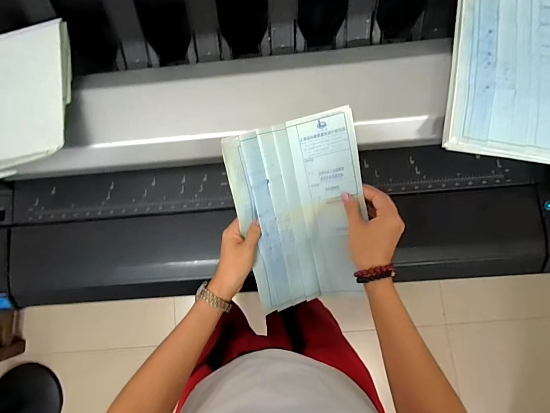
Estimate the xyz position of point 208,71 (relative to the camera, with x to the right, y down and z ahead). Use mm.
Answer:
(-140, -278, 636)

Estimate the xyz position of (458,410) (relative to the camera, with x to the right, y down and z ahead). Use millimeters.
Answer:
(217, 245, 404)

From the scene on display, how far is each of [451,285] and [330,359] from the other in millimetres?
1100

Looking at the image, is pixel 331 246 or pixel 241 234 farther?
pixel 331 246

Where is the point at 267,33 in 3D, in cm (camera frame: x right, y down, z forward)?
(-1.9, -35.4, 64.3)

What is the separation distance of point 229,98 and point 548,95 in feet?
1.79

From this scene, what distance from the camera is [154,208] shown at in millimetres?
620

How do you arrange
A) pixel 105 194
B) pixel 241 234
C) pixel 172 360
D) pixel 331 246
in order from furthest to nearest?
pixel 105 194 > pixel 331 246 > pixel 241 234 > pixel 172 360

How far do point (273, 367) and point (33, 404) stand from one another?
1.66 metres

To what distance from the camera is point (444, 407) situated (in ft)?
1.32

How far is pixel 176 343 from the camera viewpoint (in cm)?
42.2

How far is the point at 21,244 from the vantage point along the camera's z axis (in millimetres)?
597

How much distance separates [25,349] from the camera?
1.39m

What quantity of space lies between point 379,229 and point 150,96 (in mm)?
499

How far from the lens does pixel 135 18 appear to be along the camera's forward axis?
0.59 m

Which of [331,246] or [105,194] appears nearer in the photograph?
[331,246]

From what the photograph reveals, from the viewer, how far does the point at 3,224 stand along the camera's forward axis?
60.5cm

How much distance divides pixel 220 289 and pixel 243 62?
0.46 metres

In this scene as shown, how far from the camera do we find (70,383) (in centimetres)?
152.5

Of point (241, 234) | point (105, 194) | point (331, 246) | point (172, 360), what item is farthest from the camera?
point (105, 194)

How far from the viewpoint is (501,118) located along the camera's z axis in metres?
0.54

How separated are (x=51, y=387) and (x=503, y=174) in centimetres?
192.5

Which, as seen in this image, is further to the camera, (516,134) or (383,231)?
(516,134)
